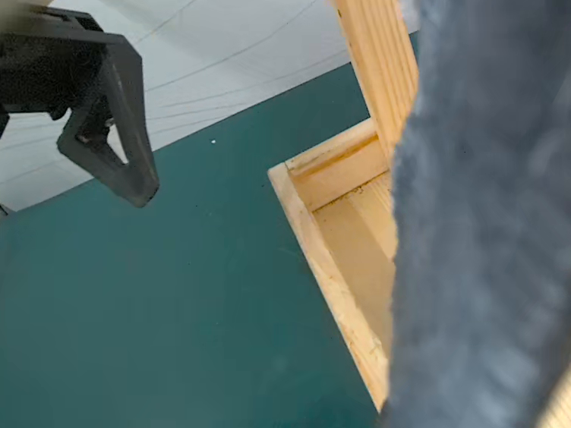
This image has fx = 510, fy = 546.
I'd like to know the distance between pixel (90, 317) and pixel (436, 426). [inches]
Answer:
17.5 inches
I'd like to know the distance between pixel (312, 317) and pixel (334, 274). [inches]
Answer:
2.4 inches
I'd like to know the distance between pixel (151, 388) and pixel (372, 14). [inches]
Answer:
11.3 inches
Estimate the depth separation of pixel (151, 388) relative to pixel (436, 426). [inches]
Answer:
13.0 inches
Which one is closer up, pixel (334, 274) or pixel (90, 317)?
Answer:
Pixel (334, 274)
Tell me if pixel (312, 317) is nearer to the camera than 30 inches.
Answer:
Yes
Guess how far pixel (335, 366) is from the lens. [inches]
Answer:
13.6 inches
